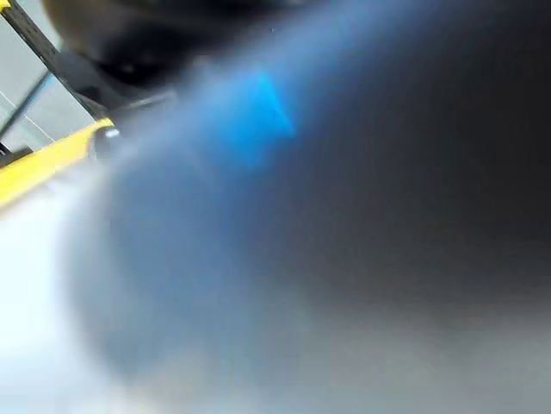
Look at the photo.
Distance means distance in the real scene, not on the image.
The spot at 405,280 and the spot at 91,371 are 10.2 centimetres apart.
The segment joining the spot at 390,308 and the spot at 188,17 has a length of 8.1 centimetres.
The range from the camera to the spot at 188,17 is 4.7 centimetres.
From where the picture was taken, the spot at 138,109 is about 6.3 centimetres away.
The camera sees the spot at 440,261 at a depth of 6.9 centimetres.
